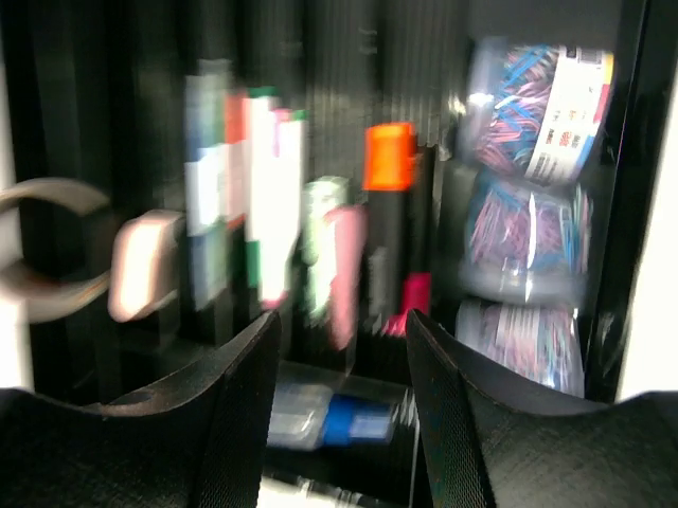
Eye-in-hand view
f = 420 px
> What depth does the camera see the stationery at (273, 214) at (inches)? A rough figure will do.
About 11 inches
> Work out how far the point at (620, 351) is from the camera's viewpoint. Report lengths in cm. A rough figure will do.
About 19 centimetres
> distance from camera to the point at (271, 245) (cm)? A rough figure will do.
About 28 centimetres
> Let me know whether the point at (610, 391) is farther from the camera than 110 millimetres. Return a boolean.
True
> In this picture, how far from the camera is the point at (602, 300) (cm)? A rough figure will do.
About 22 centimetres
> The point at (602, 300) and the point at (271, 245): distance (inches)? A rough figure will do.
About 8 inches
